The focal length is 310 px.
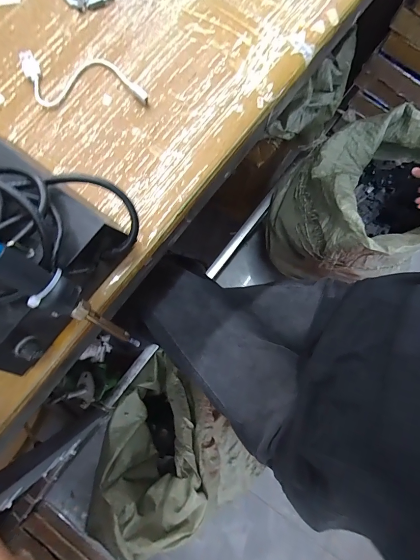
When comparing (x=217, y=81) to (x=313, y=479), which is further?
(x=313, y=479)

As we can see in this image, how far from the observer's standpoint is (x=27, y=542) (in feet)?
2.650

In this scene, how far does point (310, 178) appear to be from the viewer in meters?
0.703

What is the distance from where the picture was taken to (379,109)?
2.863ft

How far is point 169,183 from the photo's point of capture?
0.277 meters

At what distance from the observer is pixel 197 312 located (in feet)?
1.560

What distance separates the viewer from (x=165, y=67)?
292 millimetres

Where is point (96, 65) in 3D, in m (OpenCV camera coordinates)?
(-0.106, -0.200, 0.292)

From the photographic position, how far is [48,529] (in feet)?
2.870

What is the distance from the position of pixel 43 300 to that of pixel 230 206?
929 mm

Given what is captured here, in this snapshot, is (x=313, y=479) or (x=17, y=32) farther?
(x=313, y=479)

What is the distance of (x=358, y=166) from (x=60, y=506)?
1269 mm

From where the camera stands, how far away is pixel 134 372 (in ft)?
2.710

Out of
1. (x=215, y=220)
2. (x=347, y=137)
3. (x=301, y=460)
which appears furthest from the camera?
(x=215, y=220)

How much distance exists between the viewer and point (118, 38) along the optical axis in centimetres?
29.8

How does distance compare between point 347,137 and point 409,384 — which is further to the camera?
point 347,137

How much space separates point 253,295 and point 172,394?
1.237ft

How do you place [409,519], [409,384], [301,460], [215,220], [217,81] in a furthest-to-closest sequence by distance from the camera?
[215,220], [301,460], [409,384], [217,81], [409,519]

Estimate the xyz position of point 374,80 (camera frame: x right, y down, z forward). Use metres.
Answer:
(0.434, -0.528, 0.827)

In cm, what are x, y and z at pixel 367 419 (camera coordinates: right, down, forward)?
(17.0, 15.2, 33.5)

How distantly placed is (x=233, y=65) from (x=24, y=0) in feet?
0.700

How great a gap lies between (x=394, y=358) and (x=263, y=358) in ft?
0.542

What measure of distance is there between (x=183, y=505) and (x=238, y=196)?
857mm
